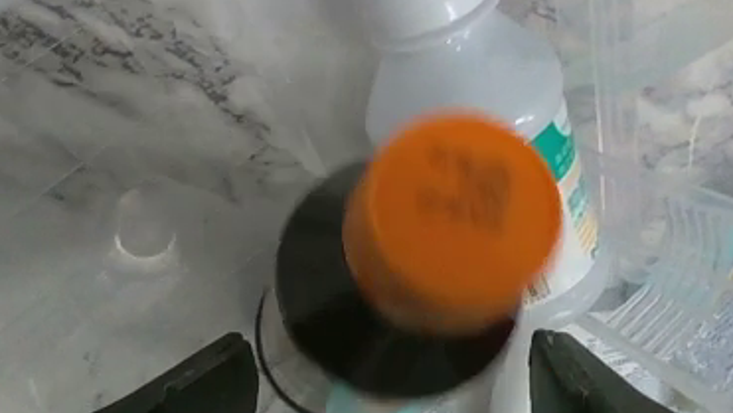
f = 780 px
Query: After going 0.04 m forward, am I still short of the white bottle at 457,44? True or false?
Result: true
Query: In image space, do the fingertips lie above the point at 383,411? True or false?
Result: true
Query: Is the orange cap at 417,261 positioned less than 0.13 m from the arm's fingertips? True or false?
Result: true
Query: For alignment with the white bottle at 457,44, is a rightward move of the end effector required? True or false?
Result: true
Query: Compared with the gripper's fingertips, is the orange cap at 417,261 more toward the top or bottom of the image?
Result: top
